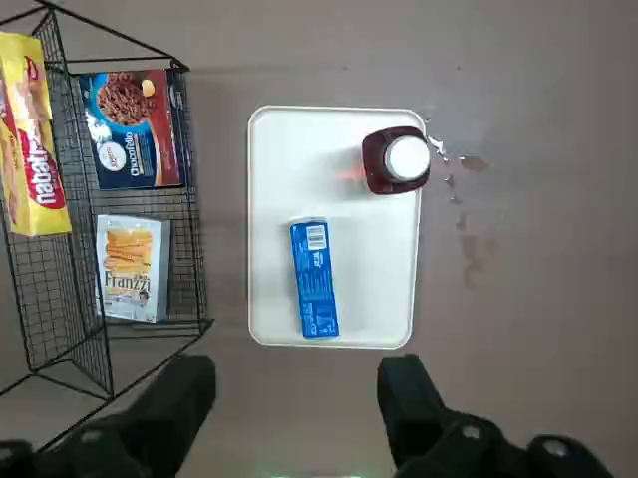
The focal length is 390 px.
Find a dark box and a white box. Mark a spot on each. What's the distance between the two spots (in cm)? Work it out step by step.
Dark box: pixel (133, 130), depth ≈ 52.9 cm
White box: pixel (135, 267), depth ≈ 57.4 cm
Gap across the image ≈ 19.2 cm
Depth gap = 57.4 − 52.9 = 4.5 cm
Straight-line distance = √(gap across the image² + depth gap²) = √(19.2² + 4.5²) = 19.7 cm
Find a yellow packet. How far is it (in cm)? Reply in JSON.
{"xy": [30, 139], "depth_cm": 37.9}
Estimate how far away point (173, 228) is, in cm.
61.3
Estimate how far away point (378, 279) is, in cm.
62.3
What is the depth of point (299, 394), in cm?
66.0
